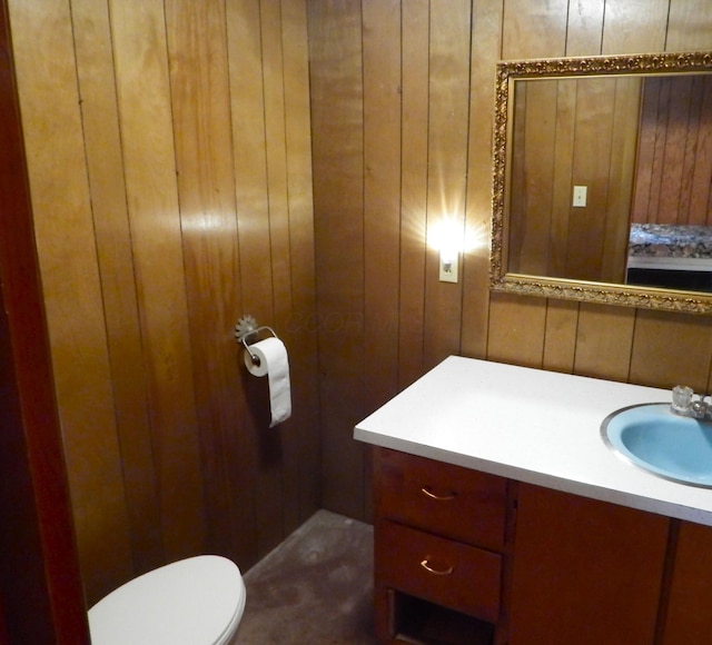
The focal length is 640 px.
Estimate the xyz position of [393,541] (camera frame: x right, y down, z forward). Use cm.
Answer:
(10, 59, 171)

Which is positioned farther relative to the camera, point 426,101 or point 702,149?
point 426,101

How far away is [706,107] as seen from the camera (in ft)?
5.32

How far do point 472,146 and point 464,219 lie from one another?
226 mm

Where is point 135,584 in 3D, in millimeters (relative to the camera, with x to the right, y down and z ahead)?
(-552, 655, 1587)

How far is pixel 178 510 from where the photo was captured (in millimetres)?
1886

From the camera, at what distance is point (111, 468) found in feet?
5.42

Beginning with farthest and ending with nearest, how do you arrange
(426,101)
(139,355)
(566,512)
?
(426,101)
(139,355)
(566,512)

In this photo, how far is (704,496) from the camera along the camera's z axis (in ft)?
4.22

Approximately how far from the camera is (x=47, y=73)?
53.7 inches

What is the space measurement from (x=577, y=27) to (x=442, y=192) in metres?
0.59

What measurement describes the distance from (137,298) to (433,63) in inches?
44.6

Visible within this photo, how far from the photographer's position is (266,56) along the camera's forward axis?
197cm

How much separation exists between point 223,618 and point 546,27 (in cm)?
175

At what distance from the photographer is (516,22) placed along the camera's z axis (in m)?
1.80

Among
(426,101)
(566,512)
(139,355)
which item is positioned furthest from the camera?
(426,101)

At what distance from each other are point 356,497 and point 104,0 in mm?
1890

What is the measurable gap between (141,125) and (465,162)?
3.14ft

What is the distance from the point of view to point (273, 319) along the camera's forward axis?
2172 mm

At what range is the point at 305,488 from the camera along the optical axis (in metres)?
2.51

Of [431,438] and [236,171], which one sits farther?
[236,171]

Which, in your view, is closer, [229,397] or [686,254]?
[686,254]

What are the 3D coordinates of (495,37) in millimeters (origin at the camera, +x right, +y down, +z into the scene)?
(404, -827, 1840)
